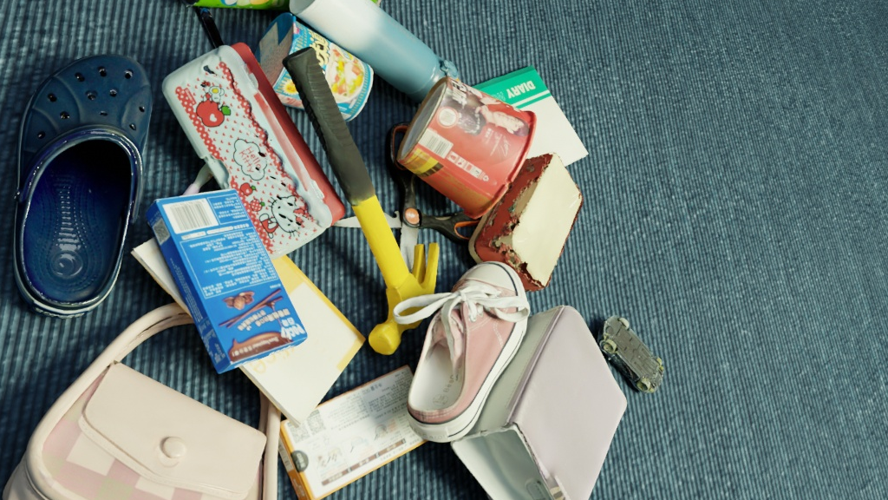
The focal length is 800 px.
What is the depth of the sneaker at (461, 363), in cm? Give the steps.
Edge pixels: (465, 272), (465, 434)
Real size across the line of sight: about 15.9 cm
Size in pixels = 434 - 272 = 162 px
Depth = focal length * real size / size in pixels = 800 * 15.9 / 162 = 78.5 cm
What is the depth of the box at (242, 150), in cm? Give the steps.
Edge pixels: (197, 58), (308, 242)
Real size across the line of sight: about 20.8 cm
Size in pixels = sqrt((308 - 197)^2 + (242 - 58)^2) = 215 px
Depth = focal length * real size / size in pixels = 800 * 20.8 / 215 = 77.4 cm
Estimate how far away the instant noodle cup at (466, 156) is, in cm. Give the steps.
Edge pixels: (530, 112), (470, 217)
Real size across the line of sight: about 13.3 cm
Size in pixels = sqrt((530 - 470)^2 + (217 - 112)^2) = 121 px
Depth = focal length * real size / size in pixels = 800 * 13.3 / 121 = 87.9 cm
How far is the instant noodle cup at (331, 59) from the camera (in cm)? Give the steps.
Edge pixels: (259, 40), (362, 109)
Real size across the line of sight: about 13.4 cm
Size in pixels = sqrt((362 - 259)^2 + (109 - 40)^2) = 124 px
Depth = focal length * real size / size in pixels = 800 * 13.4 / 124 = 86.5 cm
